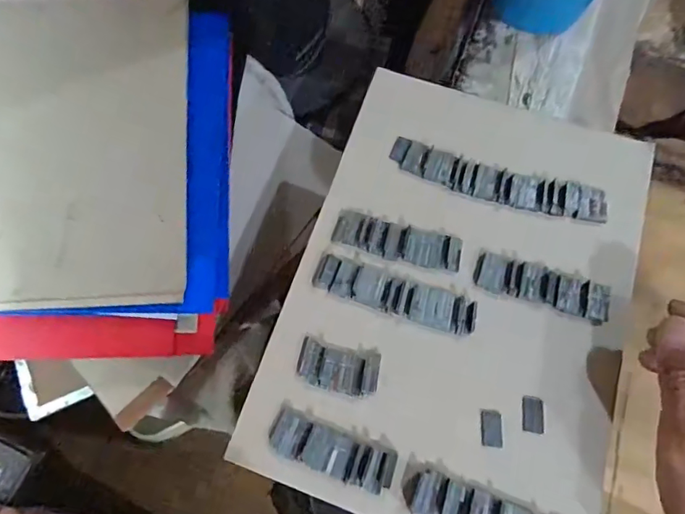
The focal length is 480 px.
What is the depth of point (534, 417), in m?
0.285
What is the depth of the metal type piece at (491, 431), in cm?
28.5
